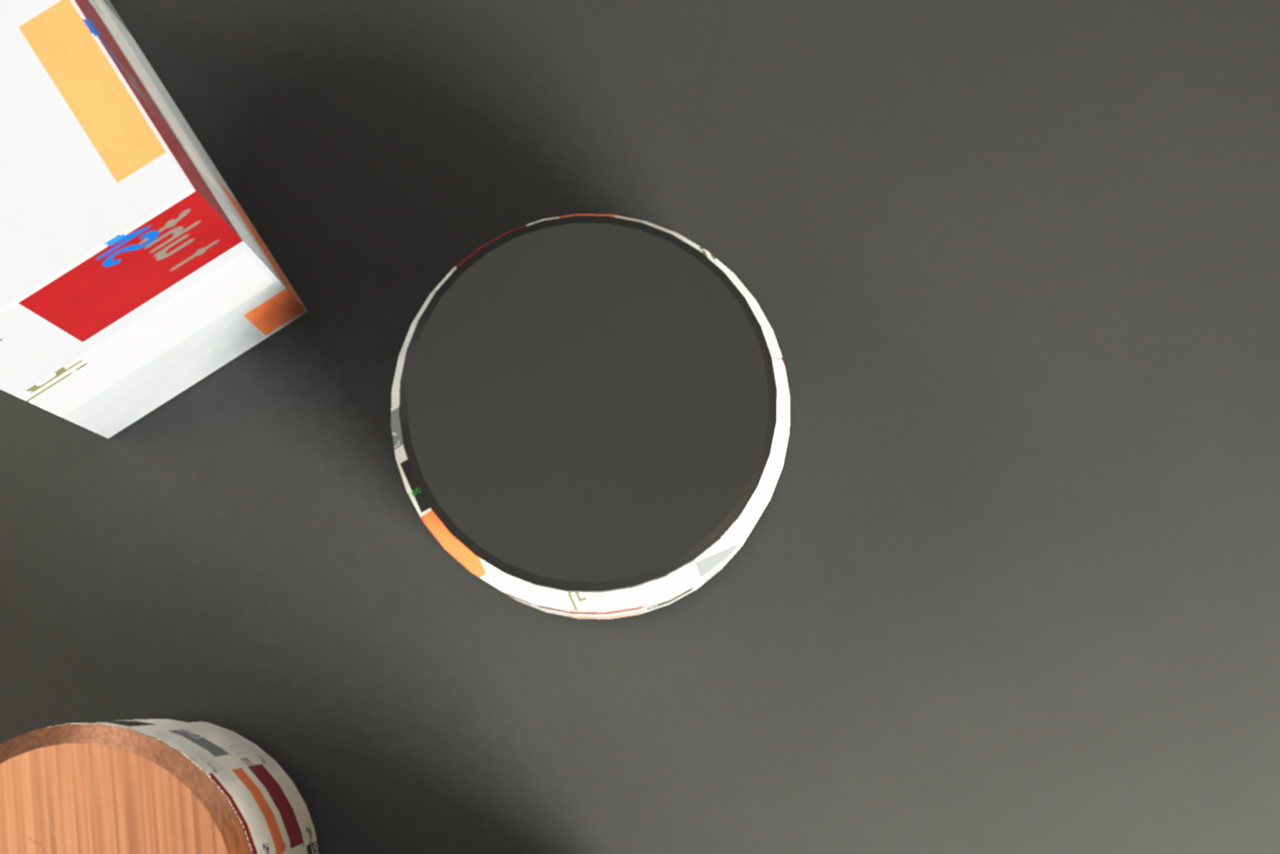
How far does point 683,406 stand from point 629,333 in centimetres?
2.0

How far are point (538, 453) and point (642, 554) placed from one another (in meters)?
0.031

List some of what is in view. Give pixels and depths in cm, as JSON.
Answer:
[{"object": "jar", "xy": [590, 414], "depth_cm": 57.4}]

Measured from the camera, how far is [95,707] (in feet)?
2.175

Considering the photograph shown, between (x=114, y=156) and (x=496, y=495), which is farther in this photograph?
(x=496, y=495)

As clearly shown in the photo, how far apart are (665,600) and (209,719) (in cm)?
12.4

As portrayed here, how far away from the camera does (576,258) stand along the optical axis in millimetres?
578

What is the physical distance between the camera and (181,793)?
0.552m

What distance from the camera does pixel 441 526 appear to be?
589 mm

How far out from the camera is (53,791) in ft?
1.810

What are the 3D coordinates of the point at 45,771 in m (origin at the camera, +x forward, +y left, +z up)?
(0.552, 0.123, -0.071)

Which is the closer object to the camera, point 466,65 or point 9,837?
point 9,837

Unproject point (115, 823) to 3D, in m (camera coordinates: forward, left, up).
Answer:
(0.551, 0.108, -0.082)

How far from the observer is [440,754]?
26.03 inches

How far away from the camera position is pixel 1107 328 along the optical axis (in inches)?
26.40

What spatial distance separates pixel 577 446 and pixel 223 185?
0.133 meters

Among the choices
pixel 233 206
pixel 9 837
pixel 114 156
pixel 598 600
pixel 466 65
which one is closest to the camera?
pixel 114 156

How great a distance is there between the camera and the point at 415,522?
0.667 metres
